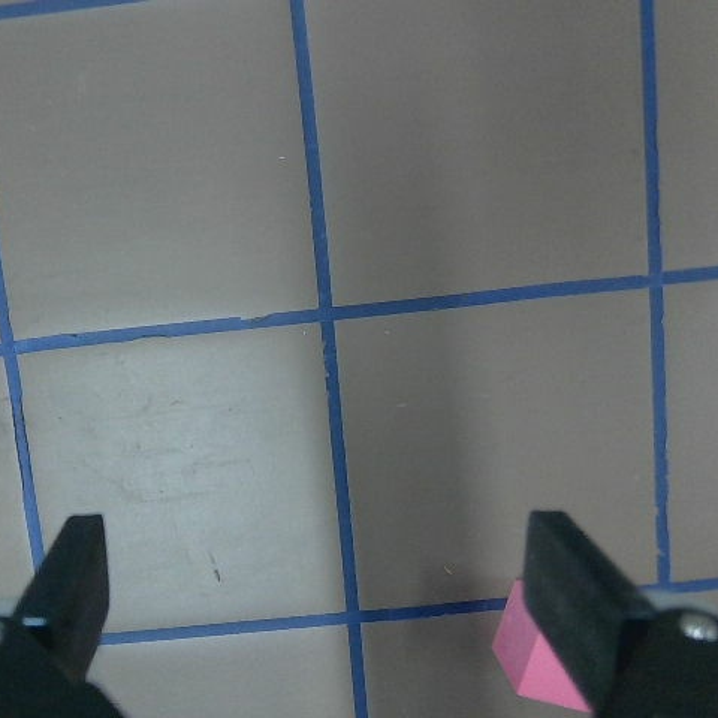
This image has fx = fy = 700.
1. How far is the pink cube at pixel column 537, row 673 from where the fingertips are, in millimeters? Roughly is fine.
Straight-line range from the fingertips to the pink cube at pixel column 537, row 673: 412 millimetres.
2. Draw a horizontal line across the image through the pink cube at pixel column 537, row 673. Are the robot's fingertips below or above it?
The robot's fingertips appear above the pink cube at pixel column 537, row 673 in the image.
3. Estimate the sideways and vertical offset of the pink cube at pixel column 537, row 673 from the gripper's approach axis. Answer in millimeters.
The sideways and vertical offset from the gripper's axis to the pink cube at pixel column 537, row 673 is 171 millimetres to the right and 244 millimetres down.
